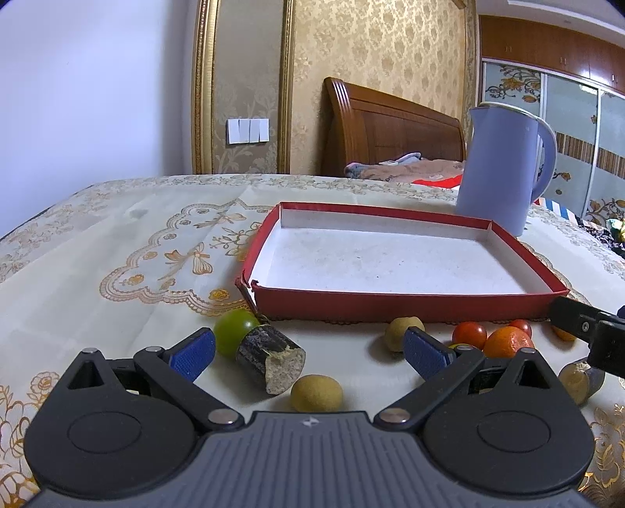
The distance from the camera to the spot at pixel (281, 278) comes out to 278 millimetres.
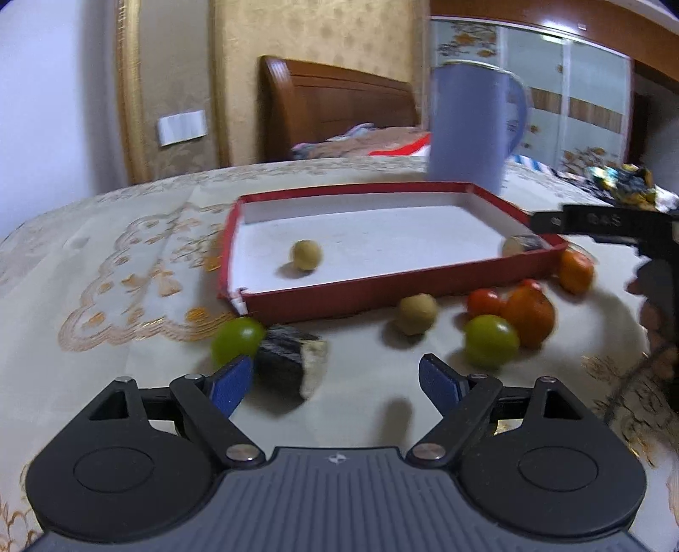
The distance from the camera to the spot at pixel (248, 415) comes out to 153 millimetres.
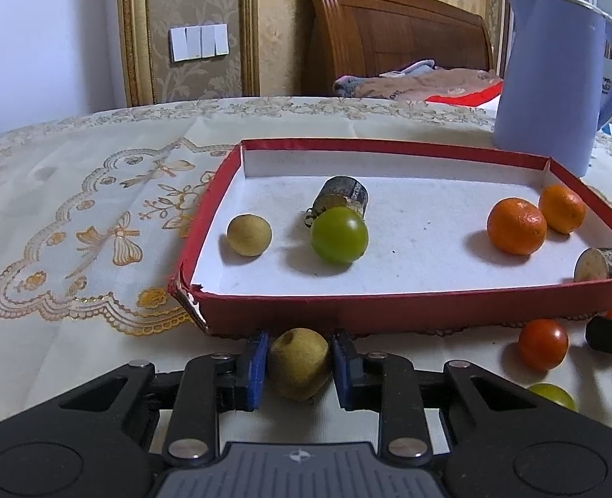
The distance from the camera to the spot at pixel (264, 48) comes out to 1059 millimetres.
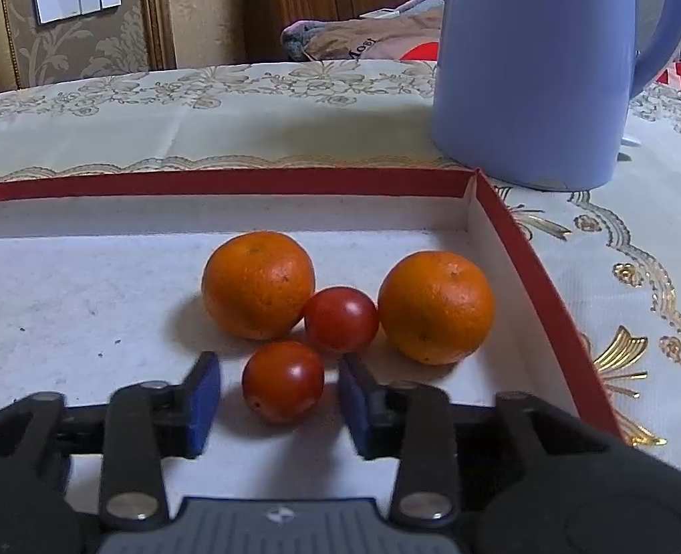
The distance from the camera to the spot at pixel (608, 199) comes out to 300 millimetres.
